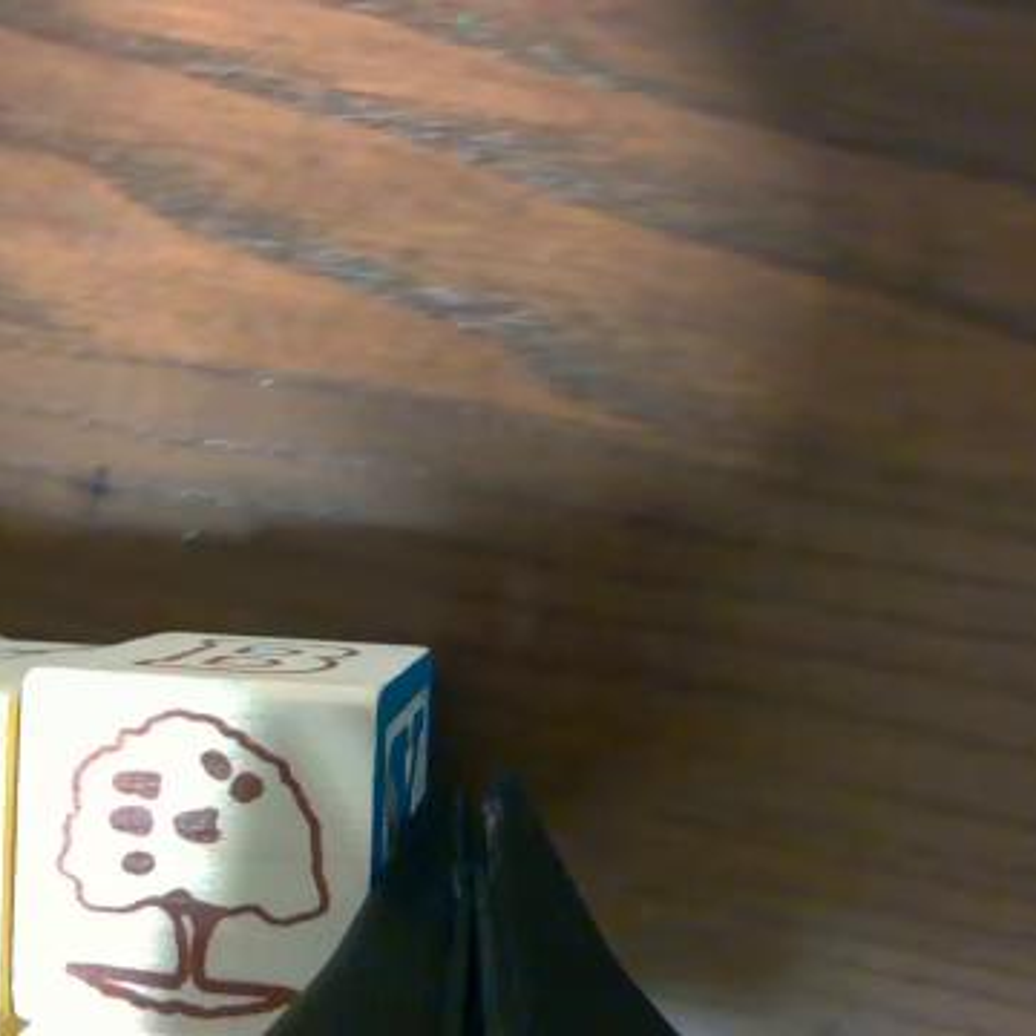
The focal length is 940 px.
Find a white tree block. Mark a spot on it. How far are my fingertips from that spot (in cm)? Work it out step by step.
Where the fingertips would meet: pixel (446, 856), depth ≈ 9.5 cm
White tree block: pixel (223, 749), depth ≈ 7.4 cm
Forward = object depth - fingertip depth = 7.4 - 9.5 = -2.1 cm
Right of the fingertips ≈ -1.8 cm
Down from the fingertips ≈ -1.6 cm
Straight-line distance = √(forward² + right² + down²) = √((-2.1)² + (-1.8)² + (-1.6)²) = 3.2 cm
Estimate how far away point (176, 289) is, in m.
0.107
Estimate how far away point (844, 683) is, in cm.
9.7
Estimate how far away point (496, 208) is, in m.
0.103
